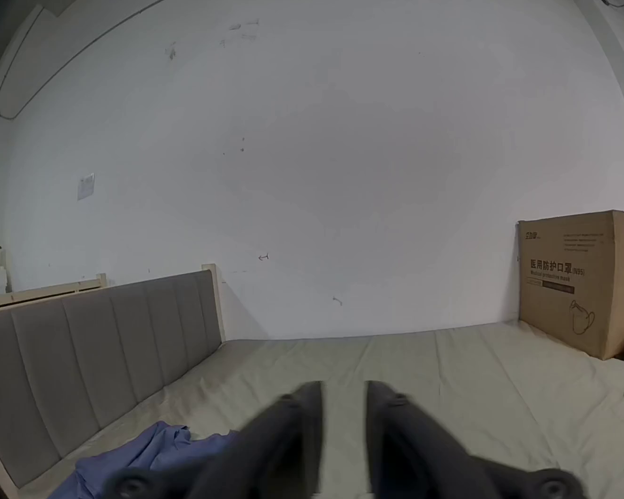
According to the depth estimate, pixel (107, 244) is 56.4 inches from the camera.
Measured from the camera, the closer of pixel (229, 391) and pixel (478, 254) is pixel (229, 391).
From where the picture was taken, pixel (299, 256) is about 48.1 inches away.
